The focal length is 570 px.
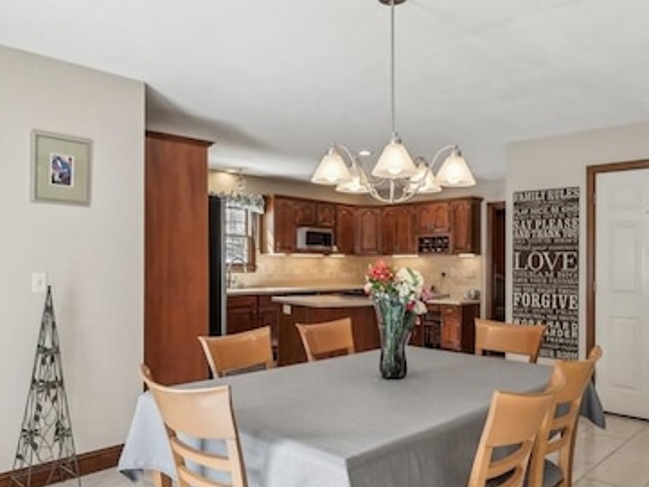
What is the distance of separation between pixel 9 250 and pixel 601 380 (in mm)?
4452

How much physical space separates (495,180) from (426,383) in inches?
234

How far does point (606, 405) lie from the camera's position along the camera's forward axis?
463cm

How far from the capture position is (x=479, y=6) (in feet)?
8.42

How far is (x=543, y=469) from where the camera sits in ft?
6.92

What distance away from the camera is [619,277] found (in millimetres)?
4584

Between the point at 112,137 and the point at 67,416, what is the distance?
1.68 m

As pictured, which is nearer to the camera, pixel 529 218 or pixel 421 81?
pixel 421 81

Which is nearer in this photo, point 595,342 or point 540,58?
point 540,58

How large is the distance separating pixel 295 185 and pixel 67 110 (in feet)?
15.7

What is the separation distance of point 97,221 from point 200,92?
1.13 metres

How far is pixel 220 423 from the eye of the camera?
1595mm

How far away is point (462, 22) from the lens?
2.74 meters

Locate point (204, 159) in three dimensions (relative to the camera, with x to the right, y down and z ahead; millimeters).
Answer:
(-902, -634, 4386)

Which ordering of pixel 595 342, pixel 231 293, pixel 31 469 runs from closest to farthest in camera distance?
pixel 31 469 → pixel 595 342 → pixel 231 293

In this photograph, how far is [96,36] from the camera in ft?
9.86

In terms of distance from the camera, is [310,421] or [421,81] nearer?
[310,421]

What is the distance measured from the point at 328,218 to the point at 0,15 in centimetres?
575

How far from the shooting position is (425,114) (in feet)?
14.5

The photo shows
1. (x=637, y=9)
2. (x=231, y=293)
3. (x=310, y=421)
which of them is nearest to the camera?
(x=310, y=421)

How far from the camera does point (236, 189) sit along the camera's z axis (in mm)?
7387

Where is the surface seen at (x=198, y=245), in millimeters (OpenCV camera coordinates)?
(-933, 18, 4314)

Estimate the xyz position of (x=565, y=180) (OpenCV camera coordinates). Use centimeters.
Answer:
(210, -54, 489)
